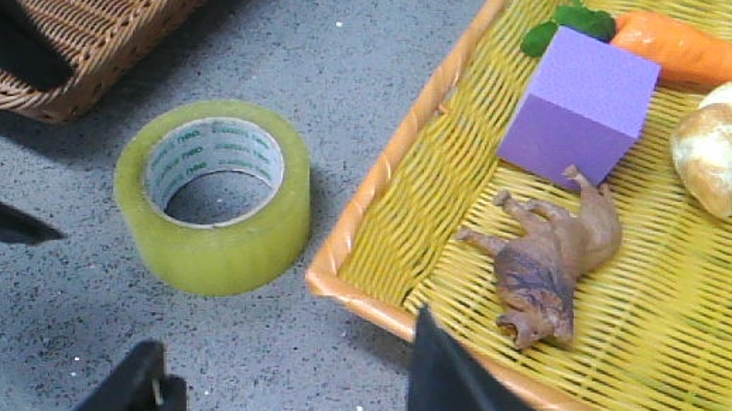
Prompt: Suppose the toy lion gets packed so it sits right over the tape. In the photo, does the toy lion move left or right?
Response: left

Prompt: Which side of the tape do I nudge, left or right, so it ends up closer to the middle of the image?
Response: left

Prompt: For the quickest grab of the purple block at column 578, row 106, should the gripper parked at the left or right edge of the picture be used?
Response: right

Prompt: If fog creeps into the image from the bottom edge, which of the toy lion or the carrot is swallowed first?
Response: the toy lion

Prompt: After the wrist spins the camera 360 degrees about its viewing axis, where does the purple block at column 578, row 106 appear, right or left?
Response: right

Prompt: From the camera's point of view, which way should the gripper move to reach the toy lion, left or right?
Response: right

